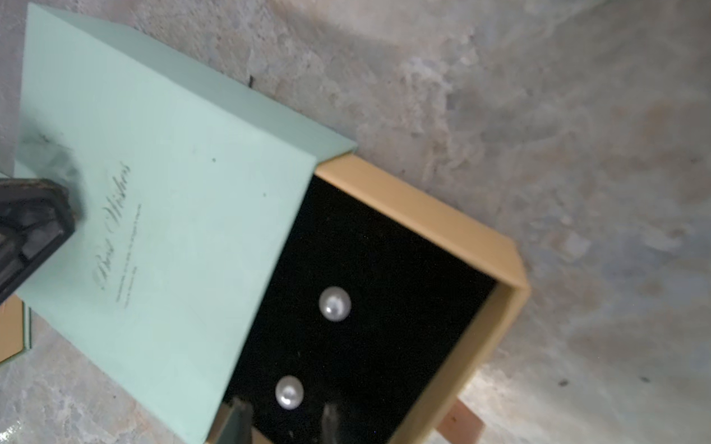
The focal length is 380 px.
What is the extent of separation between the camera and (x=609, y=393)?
0.362 ft

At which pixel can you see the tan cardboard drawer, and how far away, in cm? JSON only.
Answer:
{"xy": [445, 375], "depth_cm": 9.1}

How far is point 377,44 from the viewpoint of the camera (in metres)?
0.104

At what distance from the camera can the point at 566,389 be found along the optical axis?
11.3 centimetres

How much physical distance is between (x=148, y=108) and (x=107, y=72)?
0.051ft

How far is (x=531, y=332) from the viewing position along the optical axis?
0.366 feet

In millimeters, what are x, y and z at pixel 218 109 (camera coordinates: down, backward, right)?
(-25, -83, -32)

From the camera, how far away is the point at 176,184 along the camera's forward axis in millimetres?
90

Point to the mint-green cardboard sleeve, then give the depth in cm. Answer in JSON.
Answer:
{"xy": [172, 202], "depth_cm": 9.2}

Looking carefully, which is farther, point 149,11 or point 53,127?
point 149,11

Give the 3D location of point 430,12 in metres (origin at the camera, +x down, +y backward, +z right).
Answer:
(-0.050, -0.099, 0.018)

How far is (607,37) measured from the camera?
9.3 cm

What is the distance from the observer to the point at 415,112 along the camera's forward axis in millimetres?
106

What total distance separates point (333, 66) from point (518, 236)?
6.6cm

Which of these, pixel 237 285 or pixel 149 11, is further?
pixel 149 11

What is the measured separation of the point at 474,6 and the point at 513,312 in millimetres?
68

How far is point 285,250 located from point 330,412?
0.037 meters

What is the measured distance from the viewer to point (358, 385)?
10.2cm
